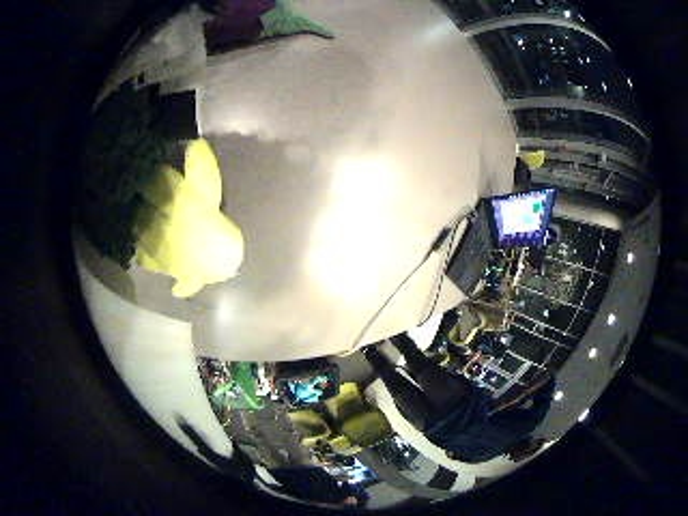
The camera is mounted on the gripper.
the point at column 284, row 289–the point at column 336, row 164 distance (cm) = 16.6
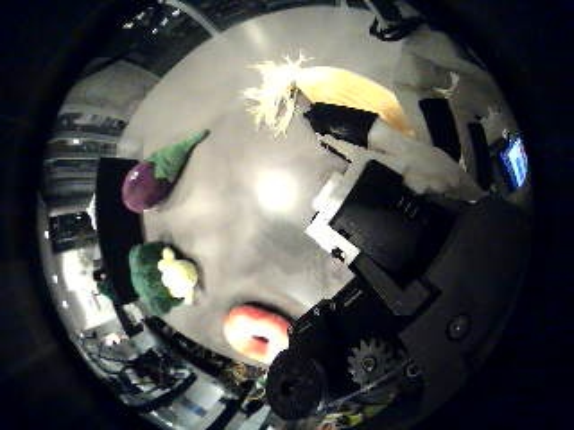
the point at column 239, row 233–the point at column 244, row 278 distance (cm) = 6.5
